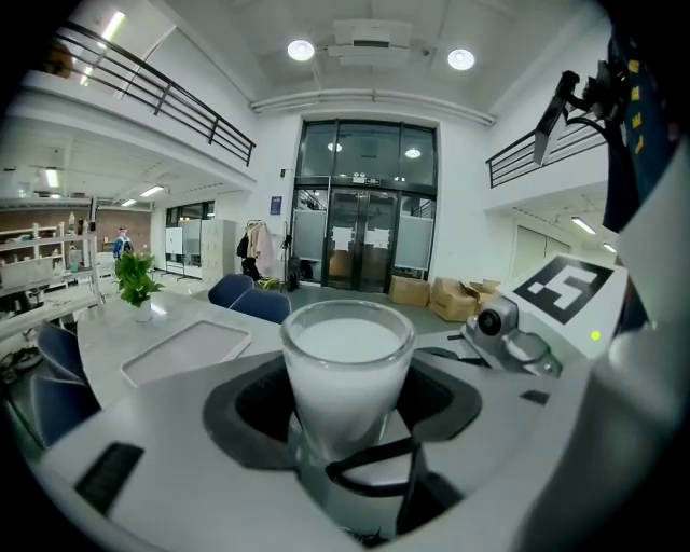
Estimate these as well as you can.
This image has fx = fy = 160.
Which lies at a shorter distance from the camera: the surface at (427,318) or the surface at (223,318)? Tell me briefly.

The surface at (223,318).

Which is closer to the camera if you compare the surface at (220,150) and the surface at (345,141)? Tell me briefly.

That's the surface at (220,150).

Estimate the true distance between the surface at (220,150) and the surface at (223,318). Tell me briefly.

That's roughly 3.68 metres.

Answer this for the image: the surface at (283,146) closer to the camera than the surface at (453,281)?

No

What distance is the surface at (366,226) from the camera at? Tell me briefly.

Roughly 3.90 metres.

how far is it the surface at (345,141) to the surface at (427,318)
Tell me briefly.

approx 4.68 metres

